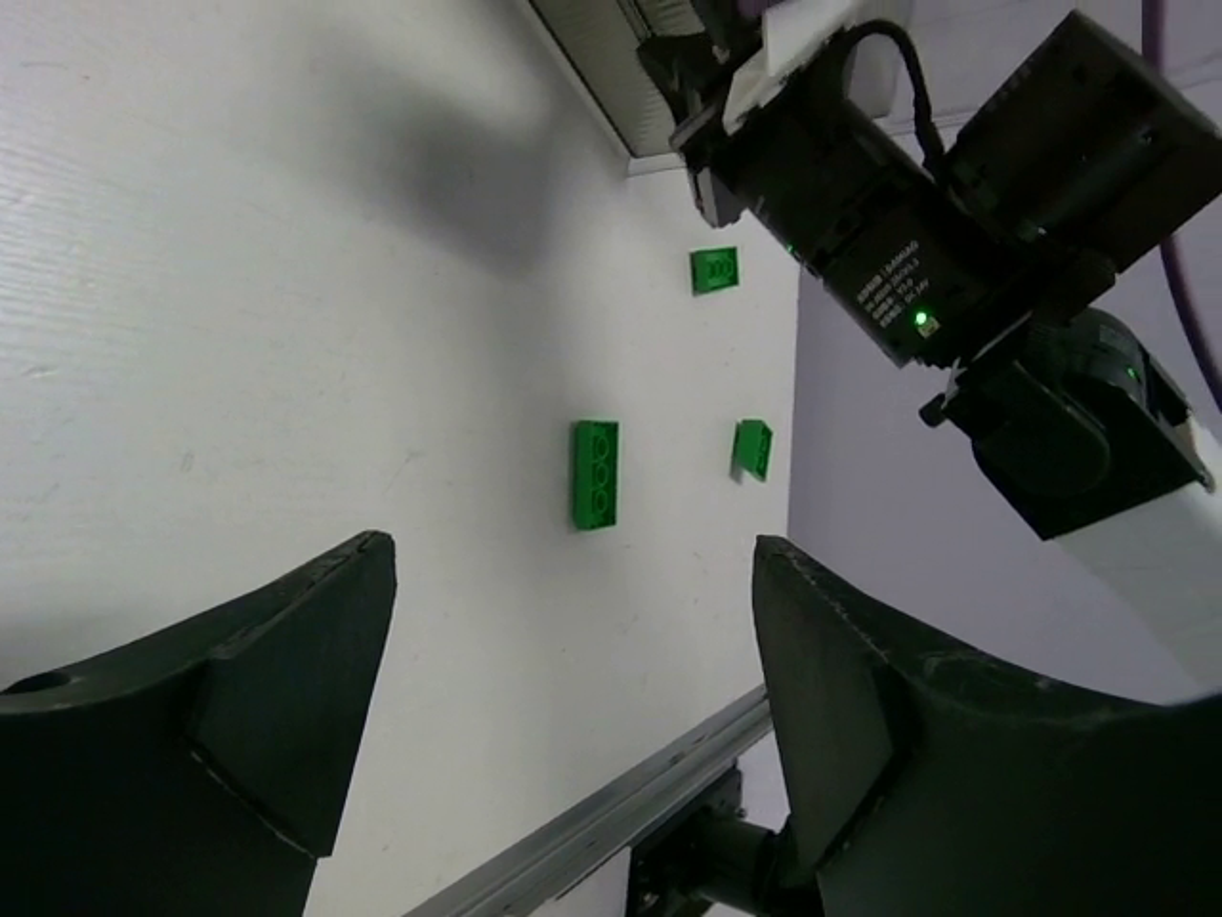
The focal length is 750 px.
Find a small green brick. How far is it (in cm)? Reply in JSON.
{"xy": [596, 438], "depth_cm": 43.9}
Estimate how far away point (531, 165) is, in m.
0.39
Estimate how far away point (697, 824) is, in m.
0.59
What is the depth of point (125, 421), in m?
0.23
